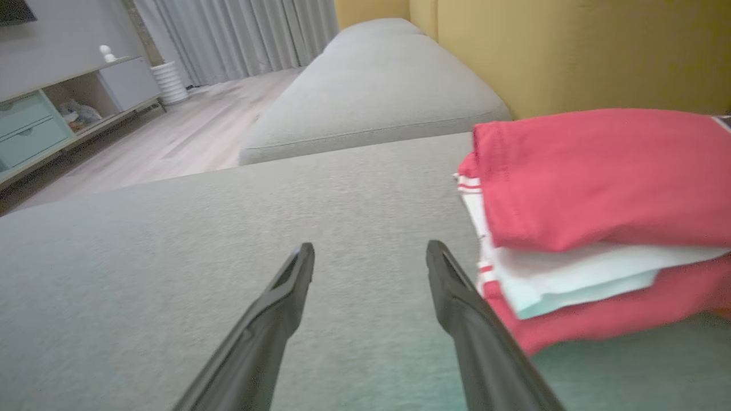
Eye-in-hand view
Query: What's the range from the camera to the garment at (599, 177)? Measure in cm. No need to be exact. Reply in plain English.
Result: 15 cm from the camera.
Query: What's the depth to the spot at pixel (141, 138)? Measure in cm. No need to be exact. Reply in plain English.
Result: Roughly 200 cm.
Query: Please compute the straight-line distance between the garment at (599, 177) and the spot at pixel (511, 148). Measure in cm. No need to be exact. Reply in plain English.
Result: My estimate is 5 cm.
